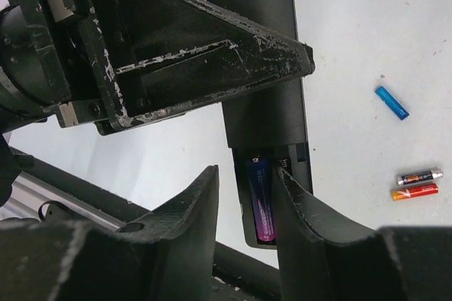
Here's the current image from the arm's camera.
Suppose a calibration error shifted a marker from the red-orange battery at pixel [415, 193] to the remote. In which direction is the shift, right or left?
Left
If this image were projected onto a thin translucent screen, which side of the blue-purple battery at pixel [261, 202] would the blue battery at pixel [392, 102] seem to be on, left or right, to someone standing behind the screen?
Left
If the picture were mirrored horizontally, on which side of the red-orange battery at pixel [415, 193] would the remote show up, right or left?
Right
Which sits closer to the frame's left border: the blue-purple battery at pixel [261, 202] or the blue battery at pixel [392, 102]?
The blue-purple battery
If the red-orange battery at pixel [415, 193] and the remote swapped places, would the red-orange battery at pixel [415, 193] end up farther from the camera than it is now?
No
